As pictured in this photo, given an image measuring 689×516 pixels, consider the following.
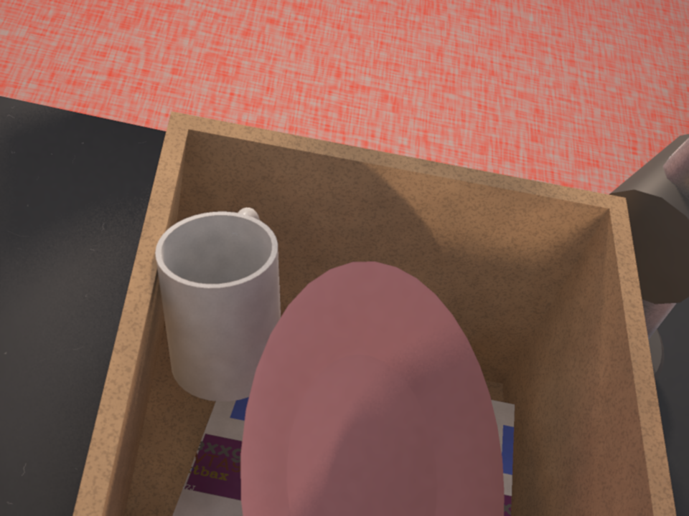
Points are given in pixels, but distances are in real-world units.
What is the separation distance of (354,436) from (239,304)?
9.6 centimetres

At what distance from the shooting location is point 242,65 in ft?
6.361

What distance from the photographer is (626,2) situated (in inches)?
91.98

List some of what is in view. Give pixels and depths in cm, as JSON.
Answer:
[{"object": "mug", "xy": [218, 314], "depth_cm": 56.0}]

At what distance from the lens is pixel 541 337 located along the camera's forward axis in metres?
0.761

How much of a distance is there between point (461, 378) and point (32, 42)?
1.454m

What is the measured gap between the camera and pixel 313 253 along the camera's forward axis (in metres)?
0.723

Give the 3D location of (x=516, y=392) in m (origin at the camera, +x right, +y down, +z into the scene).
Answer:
(0.132, 0.104, 0.797)

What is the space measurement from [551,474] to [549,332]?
107 mm

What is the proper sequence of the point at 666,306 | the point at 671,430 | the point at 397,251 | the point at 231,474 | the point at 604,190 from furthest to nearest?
the point at 604,190 > the point at 671,430 > the point at 666,306 > the point at 397,251 > the point at 231,474

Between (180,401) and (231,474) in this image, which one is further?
(180,401)

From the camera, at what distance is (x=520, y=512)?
2.422ft

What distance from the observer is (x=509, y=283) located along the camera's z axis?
737 mm

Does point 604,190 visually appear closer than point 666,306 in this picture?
No

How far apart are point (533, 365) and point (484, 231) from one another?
5.09 inches

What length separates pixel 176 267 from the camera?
60.2 centimetres

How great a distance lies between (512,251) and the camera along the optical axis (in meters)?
0.710

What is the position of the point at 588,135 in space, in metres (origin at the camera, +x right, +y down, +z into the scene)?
(0.477, -0.239, 2.018)
